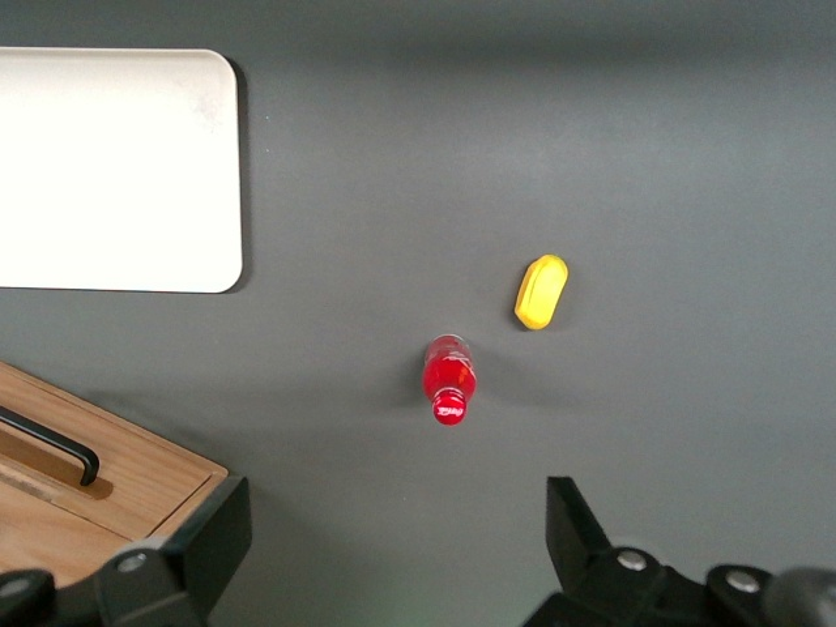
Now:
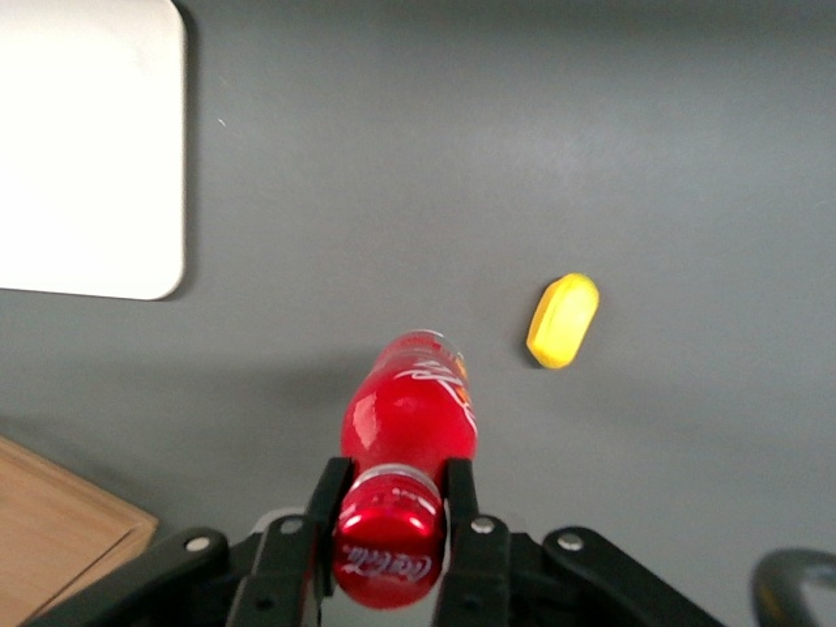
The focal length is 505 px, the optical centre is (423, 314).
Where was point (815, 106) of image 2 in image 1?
[728, 116]
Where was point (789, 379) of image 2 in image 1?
[724, 330]
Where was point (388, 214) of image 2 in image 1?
[401, 216]
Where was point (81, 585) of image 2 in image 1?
[185, 509]
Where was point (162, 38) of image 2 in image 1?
[219, 88]
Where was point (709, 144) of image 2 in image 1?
[649, 148]
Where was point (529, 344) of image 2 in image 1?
[516, 311]
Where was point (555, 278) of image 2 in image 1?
[534, 259]
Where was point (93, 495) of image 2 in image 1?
[177, 451]
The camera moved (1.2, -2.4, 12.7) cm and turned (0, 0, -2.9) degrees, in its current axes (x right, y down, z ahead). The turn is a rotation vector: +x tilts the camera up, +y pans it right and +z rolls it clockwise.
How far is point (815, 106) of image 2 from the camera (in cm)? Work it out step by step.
Match in image 1: (728, 116)
Lens distortion: small
Without the rotation = (728, 116) rotated by (0, 0, 2.9) degrees = (738, 132)
Parallax in x = 738 − 815 = -77 px
Pixels from centre = 738 − 423 = 315 px
Depth = (focal length × move right − pixels from centre × move ahead) / parallax = (505 × 1.2 − 315 × 12.7) / (-77) = (606 − 4000.5) / (-77) = -3394.5 / (-77) = 44.1 cm
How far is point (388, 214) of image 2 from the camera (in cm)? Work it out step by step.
Match in image 1: (401, 216)
Lens distortion: small
Without the rotation = (401, 216) rotated by (0, 0, 2.9) degrees = (406, 215)
Parallax in x = 406 − 388 = 18 px
Pixels from centre = 406 − 423 = -17 px
Depth = (focal length × move right − pixels from centre × move ahead) / parallax = (505 × 1.2 − (-17) × 12.7) / 18 = (606 − (-215.9)) / 18 = 821.9 / 18 = 45.7 cm
